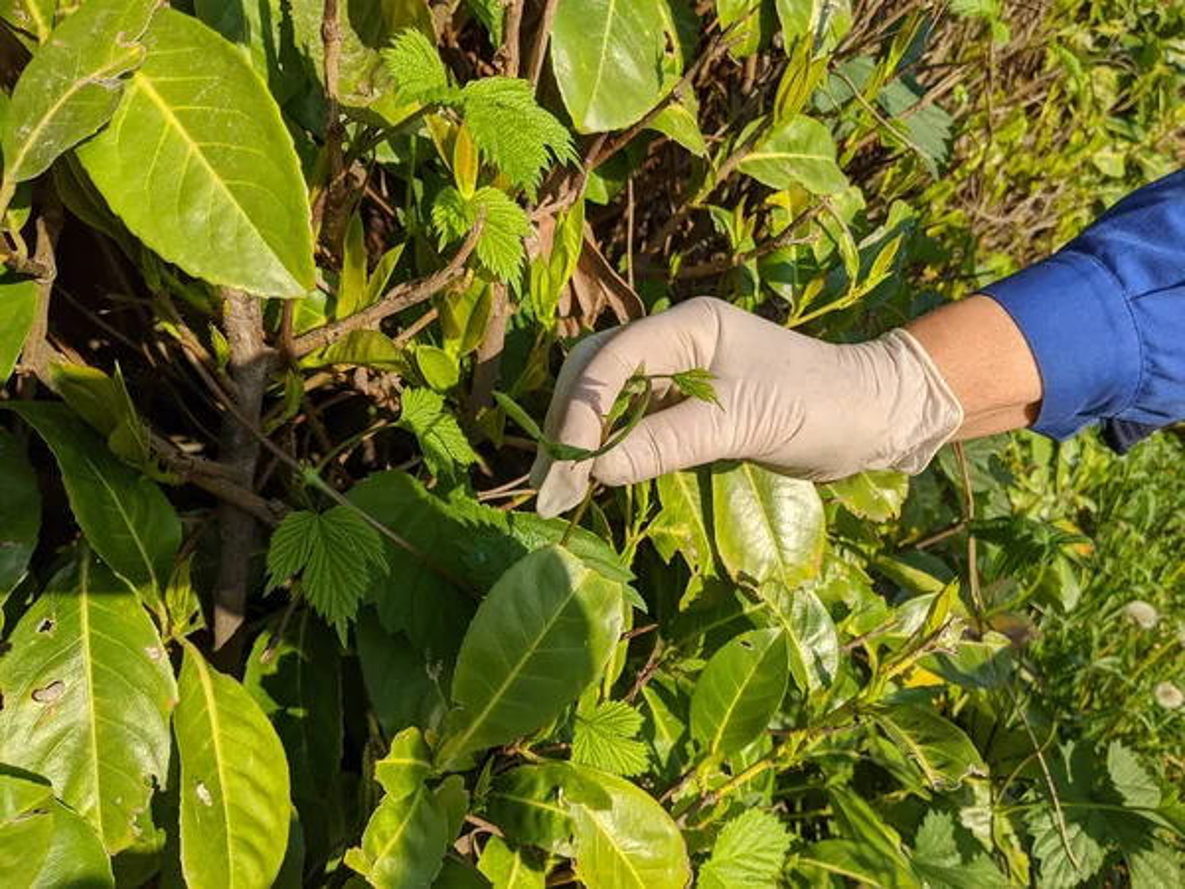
A gripper closing on the broad green leaf at pixel 206,164 needs an opening of about 7 centimetres.
The breadth of the dried brown stem at pixel 392,301 is about 1 centimetre.
The dried brown stem at pixel 392,301 has a depth from the camera of 66 centimetres.
The distance between the lens and the brown branch at pixel 241,465 is 69 centimetres.
